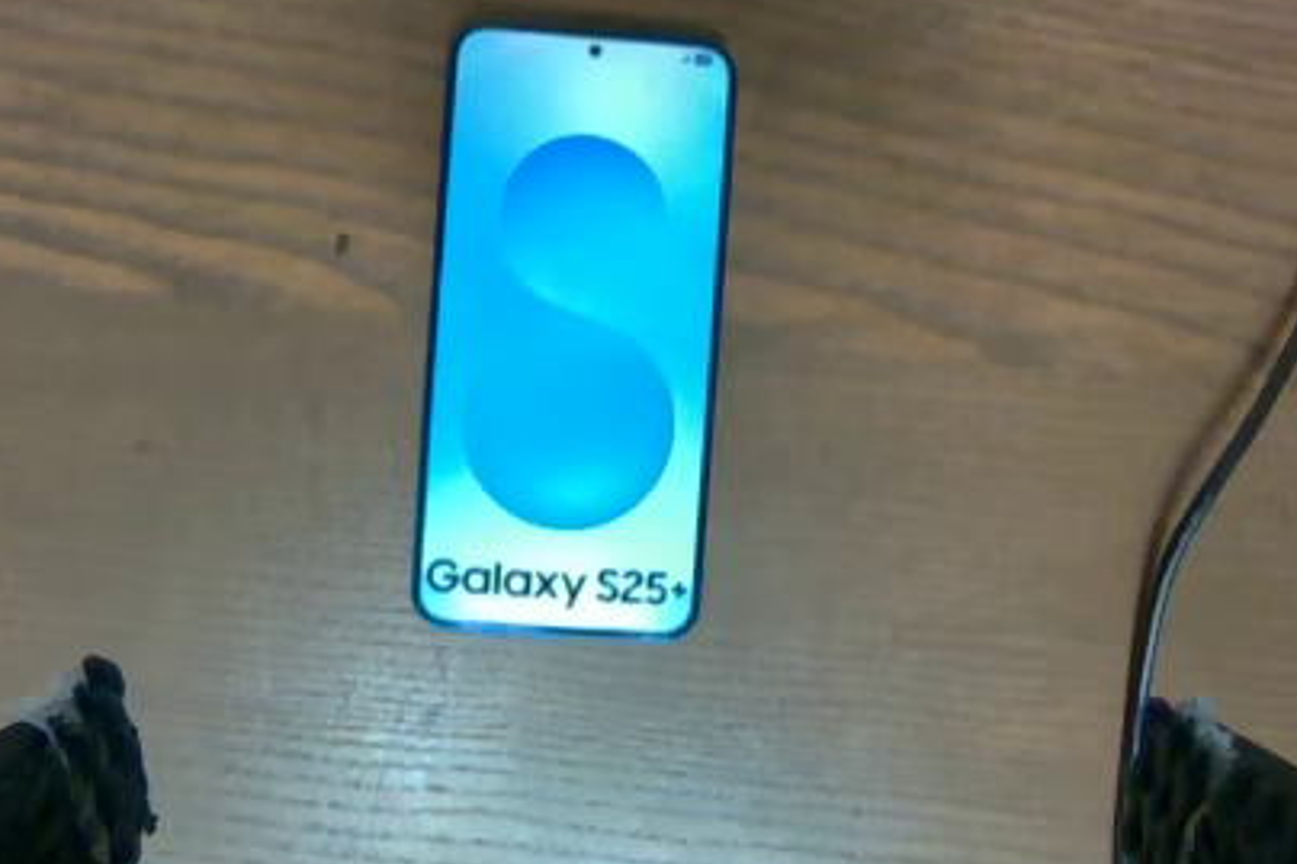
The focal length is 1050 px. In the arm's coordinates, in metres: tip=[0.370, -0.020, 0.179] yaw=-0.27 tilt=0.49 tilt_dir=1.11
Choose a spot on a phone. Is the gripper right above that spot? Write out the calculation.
Phone: pixel (582, 236)
Spot straight below the gripper: (571, 547)
Error right in the image ≈ 0.001 m
Error up in the image ≈ 0.081 m
Image right, in the arm's axes = (cos(yaw), sin(yaw)) = (cos(-0.27), sin(-0.27)) = (0.964, -0.267)
Image up, in the arm's axes = (-sin(yaw), cos(yaw)) = (0.267, 0.964)
Move = error right × image right + error up × image up = 0.001 × (0.964, -0.267) + 0.081 × (0.267, 0.964) = (0.023, 0.078) m
Target = tip + move = (0.370, -0.020) + (0.023, 0.078) = (0.393, 0.058) m
Length of the move = √(0.023² + 0.078²) = 0.081 m
Lined up (within 0.02 m)? 0.081 ≥ 0.02, so no
